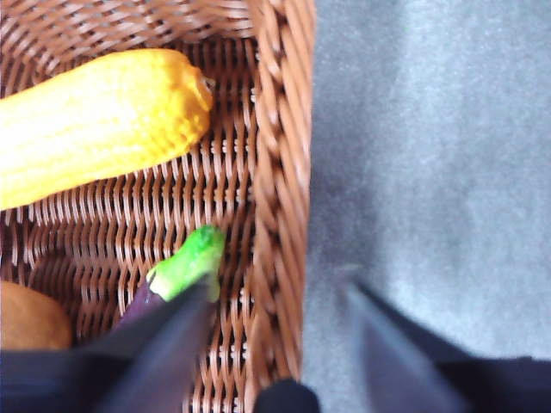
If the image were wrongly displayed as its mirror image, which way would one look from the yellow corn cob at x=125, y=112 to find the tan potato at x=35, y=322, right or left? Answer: right
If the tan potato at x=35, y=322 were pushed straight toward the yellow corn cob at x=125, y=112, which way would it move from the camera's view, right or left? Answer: right
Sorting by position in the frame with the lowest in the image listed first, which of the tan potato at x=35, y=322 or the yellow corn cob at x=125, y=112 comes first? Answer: the tan potato
